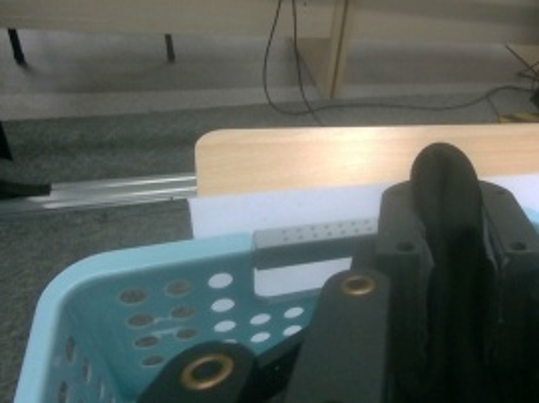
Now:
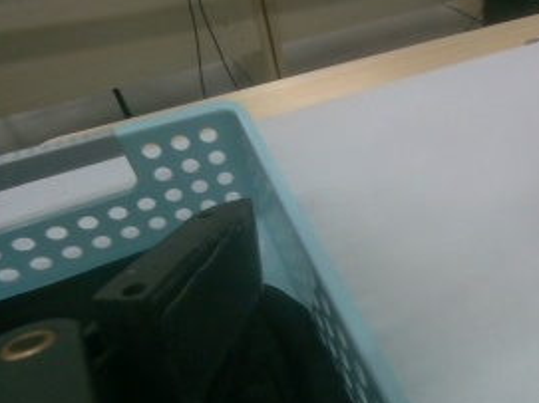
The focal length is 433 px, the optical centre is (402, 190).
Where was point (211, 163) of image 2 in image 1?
hidden
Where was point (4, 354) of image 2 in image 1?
on the gripper
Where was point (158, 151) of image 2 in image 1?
hidden
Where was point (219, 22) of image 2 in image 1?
[301, 1]
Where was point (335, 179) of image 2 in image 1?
hidden
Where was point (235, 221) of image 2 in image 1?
on the gripper
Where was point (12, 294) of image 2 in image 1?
[248, 353]
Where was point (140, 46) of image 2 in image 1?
[217, 1]
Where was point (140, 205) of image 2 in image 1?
hidden
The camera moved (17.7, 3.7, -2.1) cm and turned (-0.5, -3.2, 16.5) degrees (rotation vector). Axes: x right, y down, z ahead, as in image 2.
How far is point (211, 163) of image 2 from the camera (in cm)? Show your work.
Same point in image 1: hidden, so can't triangulate
Depth by eye ≈ 25.3 cm
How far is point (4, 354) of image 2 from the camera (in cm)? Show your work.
Same point in image 1: it moves with the camera, so can't triangulate
Depth by eye ≈ 5.5 cm
